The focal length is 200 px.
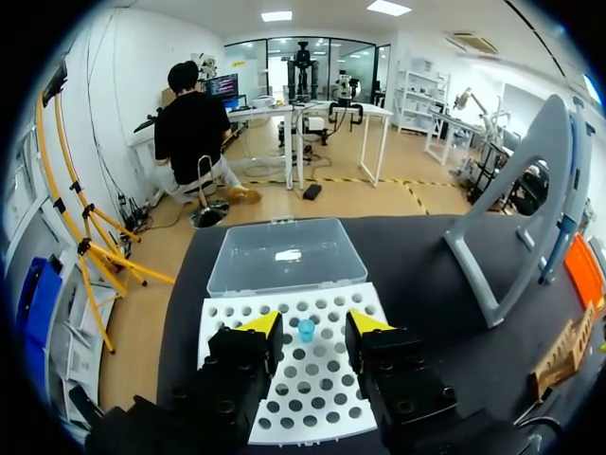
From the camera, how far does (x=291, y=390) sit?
91 millimetres

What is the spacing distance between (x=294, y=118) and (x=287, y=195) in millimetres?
672

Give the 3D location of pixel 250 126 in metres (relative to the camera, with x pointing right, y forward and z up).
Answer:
(-1.283, 3.523, 2.261)

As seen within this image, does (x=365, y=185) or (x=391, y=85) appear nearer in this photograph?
(x=365, y=185)

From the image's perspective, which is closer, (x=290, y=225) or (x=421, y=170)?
(x=290, y=225)

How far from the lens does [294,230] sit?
0.233 meters

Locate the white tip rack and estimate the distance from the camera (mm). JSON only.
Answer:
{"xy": [285, 398], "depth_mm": 87}

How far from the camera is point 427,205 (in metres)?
1.670

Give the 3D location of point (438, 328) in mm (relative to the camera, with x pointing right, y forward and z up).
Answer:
(139, 175, -101)

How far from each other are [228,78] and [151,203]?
4.817ft

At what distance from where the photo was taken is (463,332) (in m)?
0.166

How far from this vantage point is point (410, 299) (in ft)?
0.669

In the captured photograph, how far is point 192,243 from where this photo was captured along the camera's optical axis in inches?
10.25

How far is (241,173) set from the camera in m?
2.008

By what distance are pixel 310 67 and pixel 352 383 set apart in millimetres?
3102

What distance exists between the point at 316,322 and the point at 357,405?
0.062 metres

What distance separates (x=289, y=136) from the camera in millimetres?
1389

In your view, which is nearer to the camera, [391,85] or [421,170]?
[421,170]
